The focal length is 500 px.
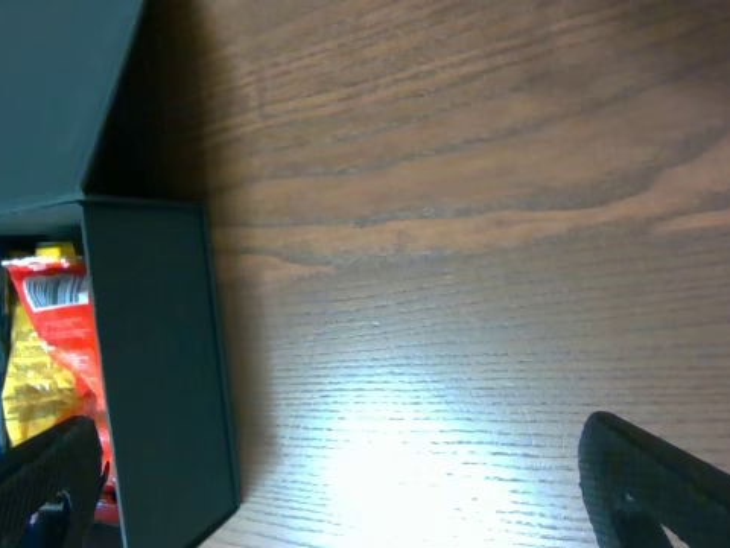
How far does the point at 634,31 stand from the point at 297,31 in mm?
149

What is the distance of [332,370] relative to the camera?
25.5cm

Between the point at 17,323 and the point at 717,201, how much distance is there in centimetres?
36.6

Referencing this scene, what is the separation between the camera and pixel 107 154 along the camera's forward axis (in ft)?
0.98

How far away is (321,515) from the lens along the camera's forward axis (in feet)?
0.87

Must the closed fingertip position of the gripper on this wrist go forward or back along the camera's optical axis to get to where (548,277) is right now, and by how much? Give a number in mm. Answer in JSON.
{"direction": "forward", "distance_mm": 119}

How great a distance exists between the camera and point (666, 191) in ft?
0.64

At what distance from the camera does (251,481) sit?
280mm

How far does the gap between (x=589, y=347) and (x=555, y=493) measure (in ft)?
0.22

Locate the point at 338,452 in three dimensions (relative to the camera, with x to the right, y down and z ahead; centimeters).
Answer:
(-1.4, 9.3, 25.8)

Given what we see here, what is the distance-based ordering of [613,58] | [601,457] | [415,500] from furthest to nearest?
[415,500]
[613,58]
[601,457]

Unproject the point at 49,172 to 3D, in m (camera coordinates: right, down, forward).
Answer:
(-0.143, -0.046, 0.213)

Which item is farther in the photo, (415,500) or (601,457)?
(415,500)

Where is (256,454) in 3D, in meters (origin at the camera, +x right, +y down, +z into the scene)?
(-0.062, 0.103, 0.277)

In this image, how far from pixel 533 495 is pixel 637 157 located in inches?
5.88

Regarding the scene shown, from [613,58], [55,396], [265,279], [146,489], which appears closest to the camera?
[613,58]

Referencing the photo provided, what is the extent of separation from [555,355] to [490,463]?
0.193 feet

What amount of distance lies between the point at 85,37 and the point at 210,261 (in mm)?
134

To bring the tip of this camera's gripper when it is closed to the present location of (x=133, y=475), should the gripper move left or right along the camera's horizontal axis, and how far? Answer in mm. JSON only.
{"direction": "left", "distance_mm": 98}

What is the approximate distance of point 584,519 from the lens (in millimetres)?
217

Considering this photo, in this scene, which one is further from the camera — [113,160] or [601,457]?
[113,160]

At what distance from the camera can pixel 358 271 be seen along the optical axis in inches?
9.62

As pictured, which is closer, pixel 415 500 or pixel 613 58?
pixel 613 58

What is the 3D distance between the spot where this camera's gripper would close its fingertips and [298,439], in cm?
18.2

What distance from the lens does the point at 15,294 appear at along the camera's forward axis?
0.966 feet

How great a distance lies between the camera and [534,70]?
208 millimetres

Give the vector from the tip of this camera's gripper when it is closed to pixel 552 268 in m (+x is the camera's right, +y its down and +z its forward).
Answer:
(0.085, -0.037, 0.118)
